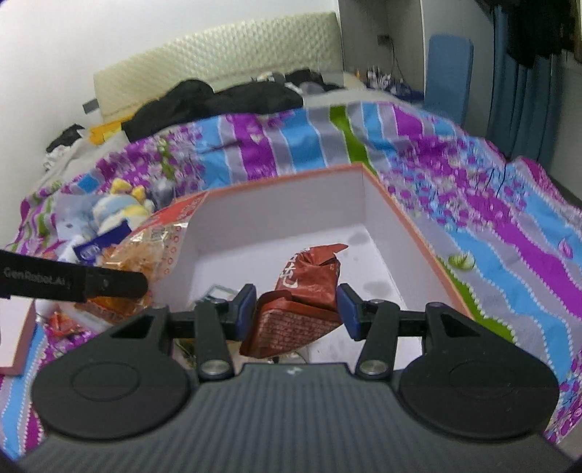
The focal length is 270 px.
The brown pack near [302, 302] lies at roughly 13.9cm from the camera.
From the viewpoint of this photo, the box near [400, 233] is 30.0cm away.
Along the camera's viewing axis, the spot at [105, 131] is 142.8cm out.
From where the picture was taken, the spot at [449, 197] is about 47.0cm away.
Looking through the camera, the spot at [404, 17] is about 132.3cm away.
